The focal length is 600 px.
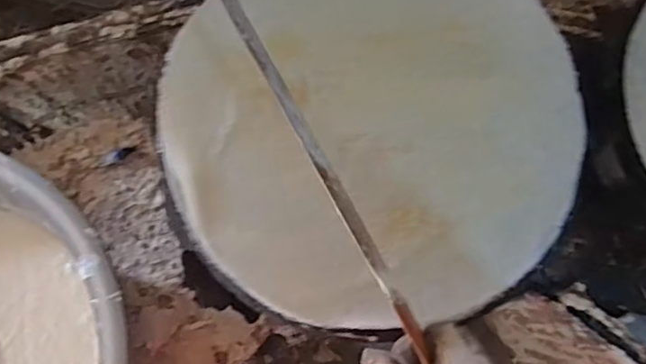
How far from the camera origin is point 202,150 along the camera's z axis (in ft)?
1.763

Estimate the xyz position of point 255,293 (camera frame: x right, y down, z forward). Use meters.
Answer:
(-0.056, 0.093, 0.518)

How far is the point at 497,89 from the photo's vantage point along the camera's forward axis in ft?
1.812

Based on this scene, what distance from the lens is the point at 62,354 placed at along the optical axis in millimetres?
685

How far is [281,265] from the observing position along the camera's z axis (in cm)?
52.6

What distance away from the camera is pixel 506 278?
514mm

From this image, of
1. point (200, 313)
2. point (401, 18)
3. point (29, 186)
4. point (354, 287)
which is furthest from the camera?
point (200, 313)

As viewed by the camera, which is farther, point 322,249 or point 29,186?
point 29,186

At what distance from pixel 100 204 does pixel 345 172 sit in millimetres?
422

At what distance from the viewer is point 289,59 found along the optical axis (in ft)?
1.884

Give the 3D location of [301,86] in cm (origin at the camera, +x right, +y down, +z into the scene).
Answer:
(-1.9, -8.9, 55.6)

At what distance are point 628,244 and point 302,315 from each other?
15.44 inches

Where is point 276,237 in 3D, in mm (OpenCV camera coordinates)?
(-40, 48, 531)

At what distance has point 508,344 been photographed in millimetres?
1286

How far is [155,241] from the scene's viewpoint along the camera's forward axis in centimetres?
79.4

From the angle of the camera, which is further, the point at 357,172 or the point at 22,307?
the point at 22,307

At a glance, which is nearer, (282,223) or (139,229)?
(282,223)

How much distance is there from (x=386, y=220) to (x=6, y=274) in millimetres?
464

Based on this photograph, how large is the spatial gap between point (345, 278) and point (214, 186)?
5.52 inches

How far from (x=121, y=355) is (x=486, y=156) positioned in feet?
1.294

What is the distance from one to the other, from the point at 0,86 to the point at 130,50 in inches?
6.68

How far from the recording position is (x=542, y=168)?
1.733 feet

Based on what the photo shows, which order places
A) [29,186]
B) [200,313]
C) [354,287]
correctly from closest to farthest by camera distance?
1. [354,287]
2. [29,186]
3. [200,313]
